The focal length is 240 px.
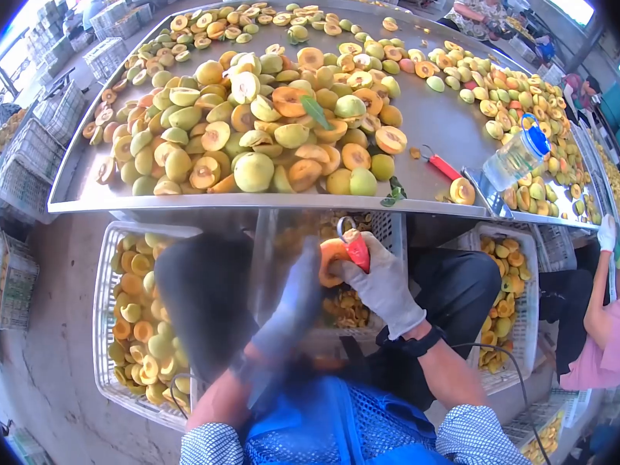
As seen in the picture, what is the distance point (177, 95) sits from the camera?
0.339 m

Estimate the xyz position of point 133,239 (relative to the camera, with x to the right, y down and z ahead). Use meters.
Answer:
(-0.513, 0.017, 0.554)

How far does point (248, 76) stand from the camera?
0.342m

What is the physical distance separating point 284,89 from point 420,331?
0.447 meters

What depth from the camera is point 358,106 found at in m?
0.398

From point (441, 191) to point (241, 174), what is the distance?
0.403 metres

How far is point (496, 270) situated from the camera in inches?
13.03

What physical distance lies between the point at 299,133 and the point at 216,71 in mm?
250

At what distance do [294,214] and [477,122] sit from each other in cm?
69.0

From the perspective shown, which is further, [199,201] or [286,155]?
[286,155]

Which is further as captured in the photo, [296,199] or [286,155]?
[286,155]

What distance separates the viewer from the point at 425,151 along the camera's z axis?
500 millimetres

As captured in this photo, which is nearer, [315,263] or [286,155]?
[315,263]

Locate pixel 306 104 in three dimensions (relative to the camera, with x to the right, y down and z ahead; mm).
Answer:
(-5, -214, 359)

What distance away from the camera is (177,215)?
542 mm

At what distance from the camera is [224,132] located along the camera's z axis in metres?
0.370

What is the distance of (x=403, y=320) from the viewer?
28.1 centimetres

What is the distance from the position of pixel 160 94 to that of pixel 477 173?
2.398 ft

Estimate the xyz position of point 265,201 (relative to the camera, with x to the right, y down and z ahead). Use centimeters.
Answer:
(-7.0, -5.0, 37.0)

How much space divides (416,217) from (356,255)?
0.565 metres

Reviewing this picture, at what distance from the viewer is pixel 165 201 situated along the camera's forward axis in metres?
0.363
